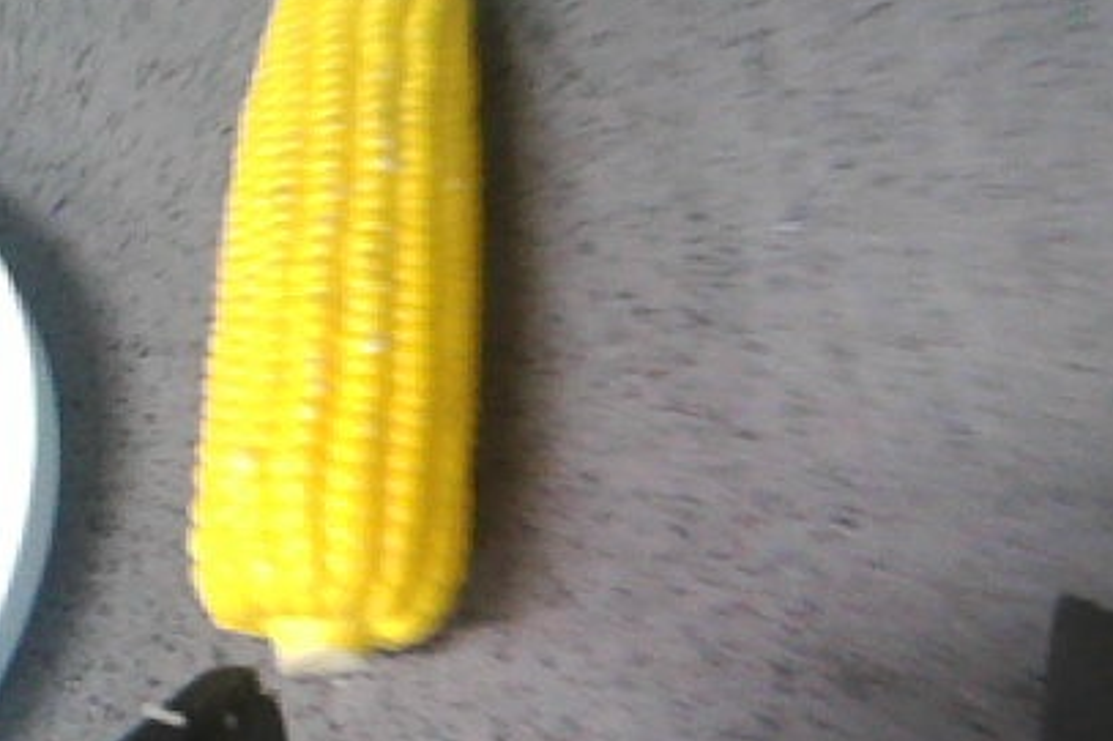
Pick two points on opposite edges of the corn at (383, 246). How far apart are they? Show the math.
True size ≈ 4.8 cm
Edge pixels: (224, 234), (483, 254)
Size in the image = √((483 − 224)² + (254 − 234)²) = 260 px
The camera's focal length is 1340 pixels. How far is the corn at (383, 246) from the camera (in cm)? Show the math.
Depth = focal length × true size ÷ size in the image = 1340 × 4.8 ÷ 260 = 24.7 cm
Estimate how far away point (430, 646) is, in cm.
26.1
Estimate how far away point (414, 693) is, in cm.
25.9
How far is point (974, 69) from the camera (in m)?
0.278
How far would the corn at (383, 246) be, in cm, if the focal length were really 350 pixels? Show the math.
Depth = focal length × true size ÷ size in the image = 350 × 4.8 ÷ 260 = 6.5 cm
